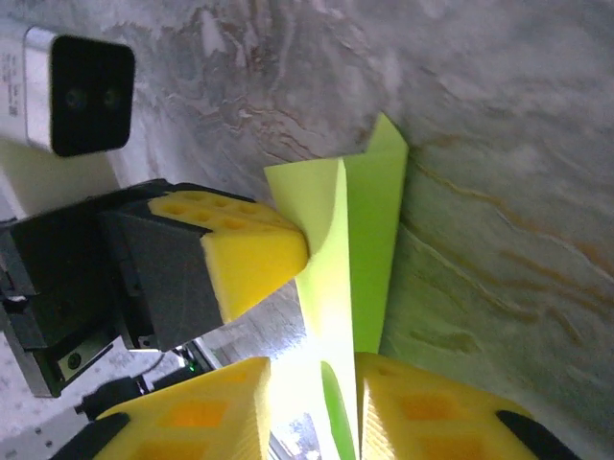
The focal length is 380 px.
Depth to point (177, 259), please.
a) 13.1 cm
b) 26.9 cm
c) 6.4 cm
a
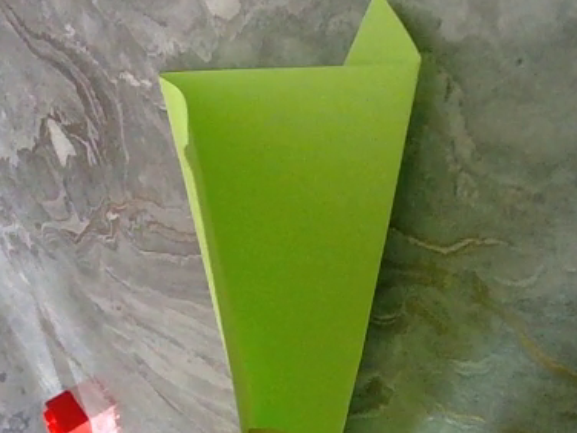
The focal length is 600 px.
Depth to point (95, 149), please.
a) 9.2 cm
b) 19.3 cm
b
